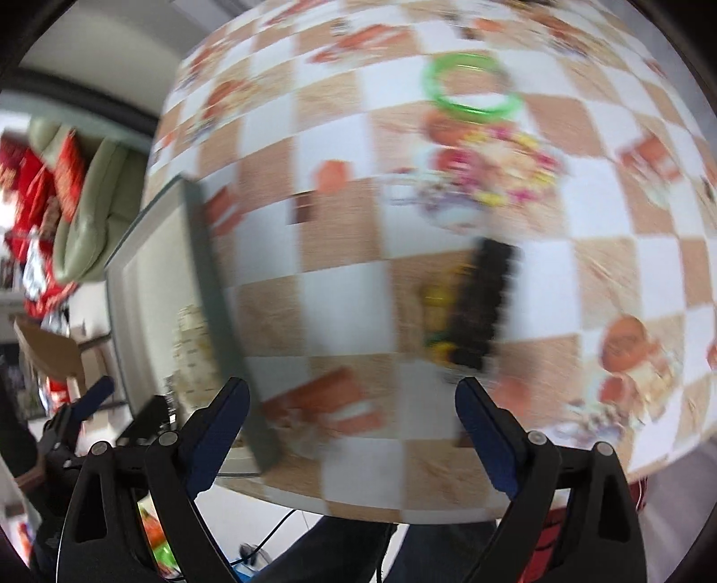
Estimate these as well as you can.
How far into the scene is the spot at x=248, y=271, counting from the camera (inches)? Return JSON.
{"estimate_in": 8.8}
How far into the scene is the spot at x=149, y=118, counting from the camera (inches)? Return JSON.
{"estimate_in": 24.9}
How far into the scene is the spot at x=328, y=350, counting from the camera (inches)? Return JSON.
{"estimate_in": 7.8}
